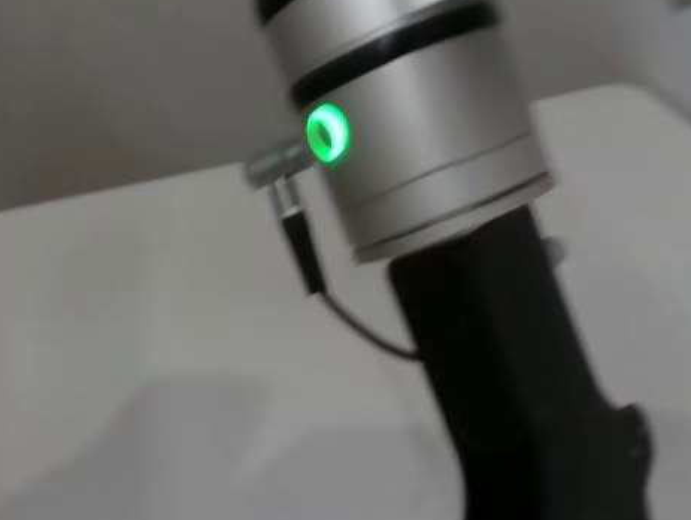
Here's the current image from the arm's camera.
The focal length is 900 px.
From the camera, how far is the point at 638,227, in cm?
57.8 centimeters.

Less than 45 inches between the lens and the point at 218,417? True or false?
True.

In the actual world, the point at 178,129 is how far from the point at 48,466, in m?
0.592 meters.

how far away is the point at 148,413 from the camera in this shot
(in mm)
507 millimeters.

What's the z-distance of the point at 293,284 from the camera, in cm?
59.0 centimeters.

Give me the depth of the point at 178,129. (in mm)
1019 millimeters.

